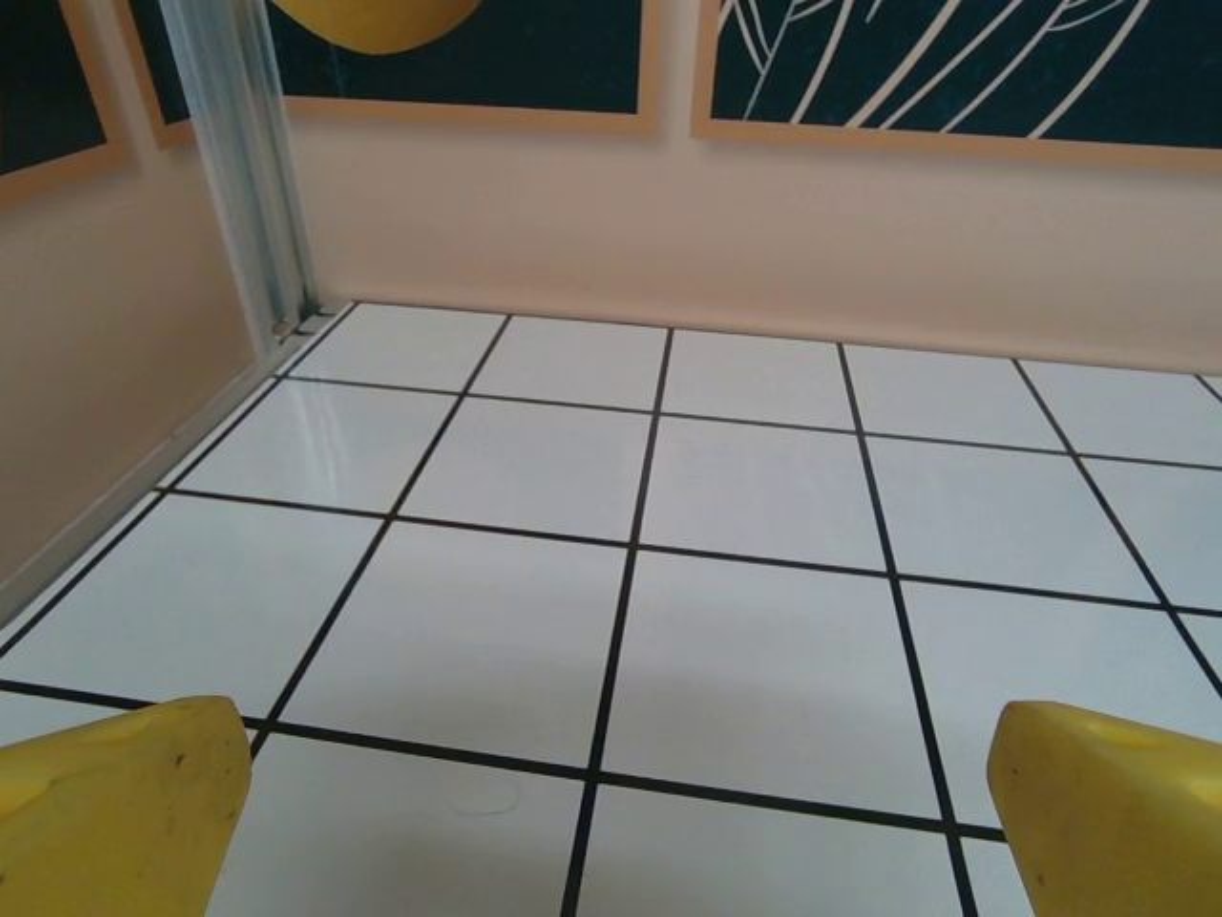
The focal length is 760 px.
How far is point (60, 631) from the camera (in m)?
0.254
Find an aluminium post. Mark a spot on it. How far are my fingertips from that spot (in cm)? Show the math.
Where the fingertips would meet: pixel (618, 738), depth ≈ 9.4 cm
Aluminium post: pixel (239, 172), depth ≈ 44.6 cm
Ahead = object depth - fingertip depth = 44.6 - 9.4 = 35.2 cm
Right of the fingertips ≈ -22.0 cm
Down from the fingertips ≈ -20.7 cm
Distance = √(ahead² + right² + down²) = √(35.2² + (-22.0)² + (-20.7)²) = 46.4 cm
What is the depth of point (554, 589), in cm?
27.7
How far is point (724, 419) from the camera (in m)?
0.375
